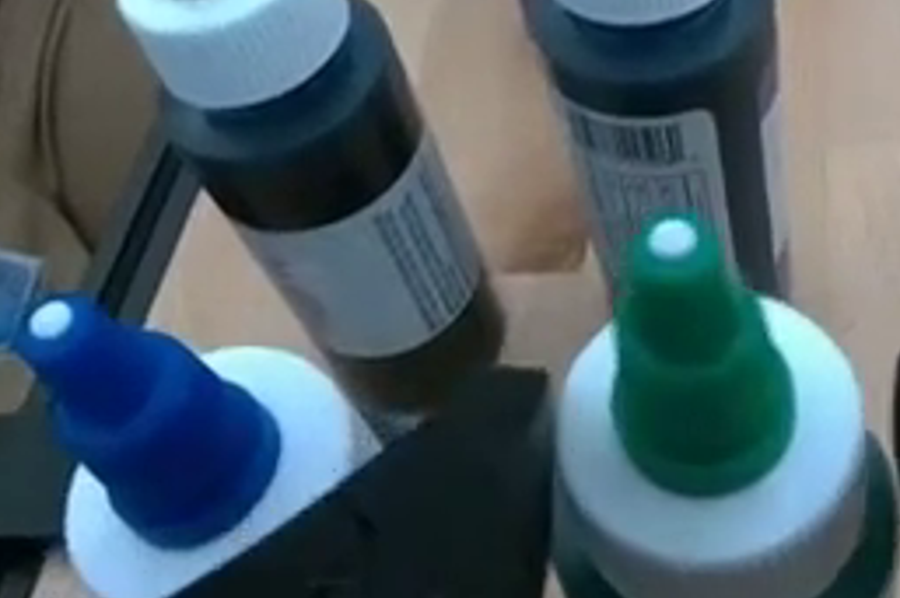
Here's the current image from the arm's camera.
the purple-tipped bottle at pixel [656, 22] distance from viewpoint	14.8 cm
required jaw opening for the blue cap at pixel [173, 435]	1.2 cm
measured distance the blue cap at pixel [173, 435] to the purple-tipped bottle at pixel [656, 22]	8.2 cm
